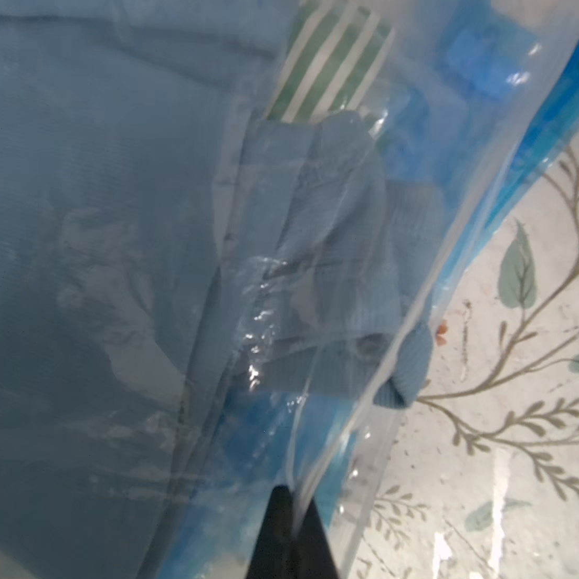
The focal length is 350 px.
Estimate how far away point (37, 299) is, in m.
0.130
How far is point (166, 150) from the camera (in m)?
0.124
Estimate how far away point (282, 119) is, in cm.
12.3
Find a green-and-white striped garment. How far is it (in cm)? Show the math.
Location: (339, 42)
Endpoints: (289, 50), (371, 84)
Size in the image = sqrt((371 - 289)^2 + (84 - 50)^2) = 89 px
Real size ≈ 3.2 cm
Distance = focal length * real size / size in the image = 350 * 3.2 / 89 = 12.6 cm
